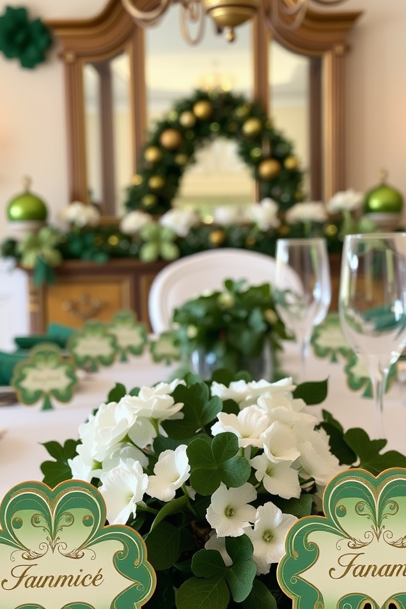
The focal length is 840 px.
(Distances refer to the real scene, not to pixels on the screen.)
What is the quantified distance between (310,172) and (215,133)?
1.70ft

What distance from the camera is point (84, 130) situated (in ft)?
13.9

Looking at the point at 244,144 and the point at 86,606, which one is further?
the point at 244,144

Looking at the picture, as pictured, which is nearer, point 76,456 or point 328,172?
point 76,456

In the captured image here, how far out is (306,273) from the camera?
1246 millimetres

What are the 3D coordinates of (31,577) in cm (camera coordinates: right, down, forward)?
(-10, 16, 49)

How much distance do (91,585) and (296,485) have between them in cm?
14

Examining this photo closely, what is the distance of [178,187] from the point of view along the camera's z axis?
13.7ft

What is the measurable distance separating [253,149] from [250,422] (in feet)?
12.2

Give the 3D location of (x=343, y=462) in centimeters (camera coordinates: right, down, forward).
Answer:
(11, 12, 64)

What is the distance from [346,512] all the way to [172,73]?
397 centimetres

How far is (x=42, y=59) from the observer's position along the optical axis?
431 cm

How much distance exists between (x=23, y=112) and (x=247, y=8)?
2.83 meters

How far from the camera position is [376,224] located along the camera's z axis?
3997 millimetres

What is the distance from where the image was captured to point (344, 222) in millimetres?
3948

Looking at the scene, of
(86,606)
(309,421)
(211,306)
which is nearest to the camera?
(86,606)

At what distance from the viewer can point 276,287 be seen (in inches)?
51.2

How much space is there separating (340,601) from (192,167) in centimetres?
383

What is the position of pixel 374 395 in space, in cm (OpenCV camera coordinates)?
(18, 10, 87)

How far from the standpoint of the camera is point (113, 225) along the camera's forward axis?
421 centimetres

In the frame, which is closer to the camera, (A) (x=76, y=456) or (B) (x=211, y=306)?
(A) (x=76, y=456)

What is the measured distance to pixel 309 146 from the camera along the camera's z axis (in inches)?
167

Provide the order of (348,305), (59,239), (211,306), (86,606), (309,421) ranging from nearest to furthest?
1. (86,606)
2. (309,421)
3. (348,305)
4. (211,306)
5. (59,239)
